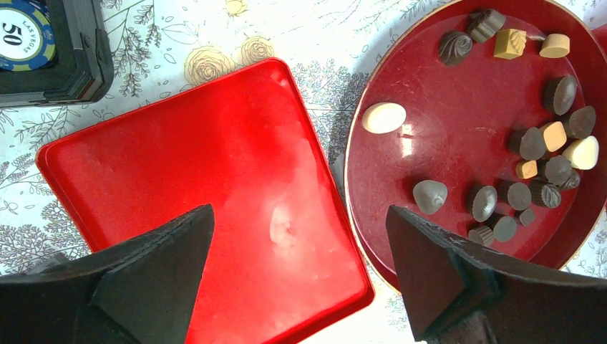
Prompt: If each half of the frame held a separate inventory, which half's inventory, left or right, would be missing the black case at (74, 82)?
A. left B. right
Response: B

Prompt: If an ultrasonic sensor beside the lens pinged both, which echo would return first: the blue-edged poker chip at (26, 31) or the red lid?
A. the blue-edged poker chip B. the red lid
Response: A

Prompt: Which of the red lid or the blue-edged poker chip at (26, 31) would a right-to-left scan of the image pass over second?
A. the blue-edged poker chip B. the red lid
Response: A

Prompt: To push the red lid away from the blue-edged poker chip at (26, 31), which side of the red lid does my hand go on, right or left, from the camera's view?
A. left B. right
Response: A

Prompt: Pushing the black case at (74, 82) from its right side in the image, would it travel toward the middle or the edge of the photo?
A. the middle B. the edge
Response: B

